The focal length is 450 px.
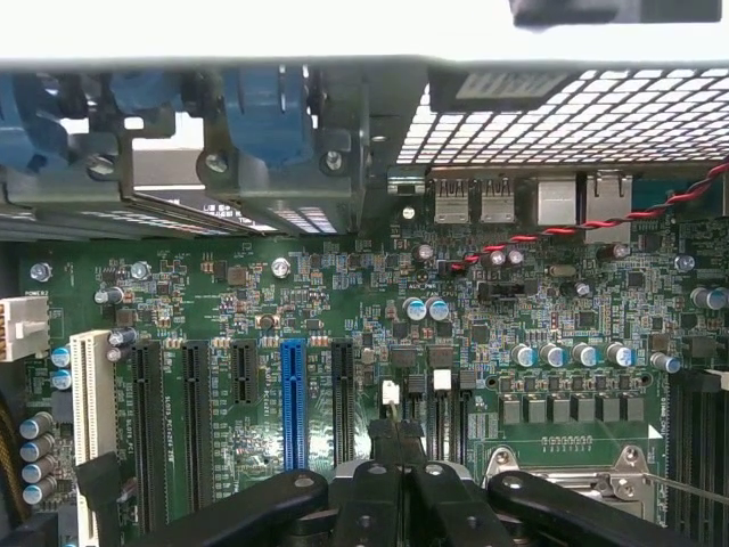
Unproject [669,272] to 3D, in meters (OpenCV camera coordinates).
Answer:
(0.132, -0.003, 0.192)

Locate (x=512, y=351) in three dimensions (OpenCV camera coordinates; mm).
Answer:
(64, 31, 191)

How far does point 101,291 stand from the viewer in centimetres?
17.8

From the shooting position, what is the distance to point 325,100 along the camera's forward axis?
76 mm

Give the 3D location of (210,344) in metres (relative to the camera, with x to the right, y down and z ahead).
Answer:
(-0.065, 0.028, 0.190)

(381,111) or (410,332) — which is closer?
(381,111)

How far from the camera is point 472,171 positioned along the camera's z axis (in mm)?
158

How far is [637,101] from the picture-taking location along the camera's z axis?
0.311ft

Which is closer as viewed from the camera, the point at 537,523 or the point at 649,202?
the point at 537,523

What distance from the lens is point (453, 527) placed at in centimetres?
7.7

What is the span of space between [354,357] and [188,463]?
84 millimetres

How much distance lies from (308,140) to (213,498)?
0.582 ft

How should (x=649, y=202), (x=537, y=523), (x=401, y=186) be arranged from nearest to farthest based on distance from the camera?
(x=537, y=523)
(x=401, y=186)
(x=649, y=202)

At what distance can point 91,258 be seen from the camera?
0.188 metres

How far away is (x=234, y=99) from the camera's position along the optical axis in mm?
64

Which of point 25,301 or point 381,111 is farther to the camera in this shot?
point 25,301

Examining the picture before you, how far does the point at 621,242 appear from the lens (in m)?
0.161

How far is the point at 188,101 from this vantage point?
0.244 feet

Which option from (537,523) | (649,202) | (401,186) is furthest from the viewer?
(649,202)

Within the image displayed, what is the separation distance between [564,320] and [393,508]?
13.6 centimetres

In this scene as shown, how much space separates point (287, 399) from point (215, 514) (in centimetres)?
10.3

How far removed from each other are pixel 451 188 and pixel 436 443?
0.107m

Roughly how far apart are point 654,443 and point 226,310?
0.195 metres
